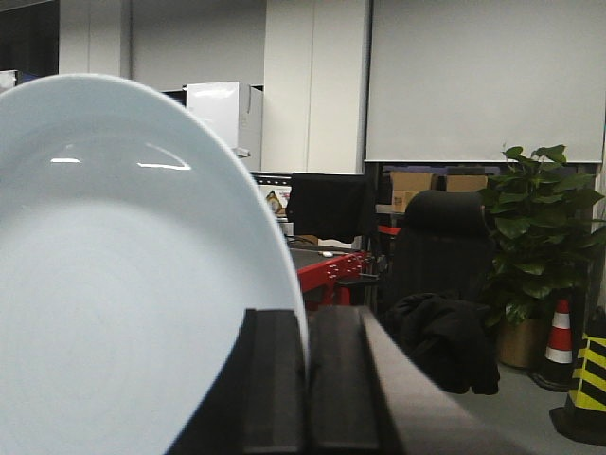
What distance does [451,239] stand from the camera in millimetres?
1843

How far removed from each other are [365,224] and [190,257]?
6.658ft

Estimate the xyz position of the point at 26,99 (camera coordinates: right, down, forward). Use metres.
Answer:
(-0.096, -0.040, 0.166)

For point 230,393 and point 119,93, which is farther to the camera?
point 119,93

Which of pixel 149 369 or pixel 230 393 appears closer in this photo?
pixel 230 393

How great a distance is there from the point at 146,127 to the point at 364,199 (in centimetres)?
203.1

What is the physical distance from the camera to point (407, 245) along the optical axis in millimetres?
1944

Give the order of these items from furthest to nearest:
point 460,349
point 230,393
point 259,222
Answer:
1. point 460,349
2. point 259,222
3. point 230,393

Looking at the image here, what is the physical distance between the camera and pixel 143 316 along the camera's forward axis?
0.161 meters

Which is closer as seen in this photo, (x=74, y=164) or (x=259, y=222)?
(x=259, y=222)

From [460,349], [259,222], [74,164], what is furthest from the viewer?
[460,349]

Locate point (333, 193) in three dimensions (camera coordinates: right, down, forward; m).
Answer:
(0.156, -0.088, 2.234)

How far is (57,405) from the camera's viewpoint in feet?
0.543

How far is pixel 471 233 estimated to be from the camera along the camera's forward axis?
1795 millimetres

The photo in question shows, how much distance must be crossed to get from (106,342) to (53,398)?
2.8 cm

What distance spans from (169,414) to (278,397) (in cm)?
9.2

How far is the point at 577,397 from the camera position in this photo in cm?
200.3

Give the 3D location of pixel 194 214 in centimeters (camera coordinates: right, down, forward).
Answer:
(-3.7, 0.1, 16.2)

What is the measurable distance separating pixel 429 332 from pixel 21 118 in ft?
4.975

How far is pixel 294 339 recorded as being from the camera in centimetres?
9.6

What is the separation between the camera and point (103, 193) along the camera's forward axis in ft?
0.579

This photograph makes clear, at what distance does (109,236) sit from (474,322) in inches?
59.85

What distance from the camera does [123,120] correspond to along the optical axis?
166 millimetres
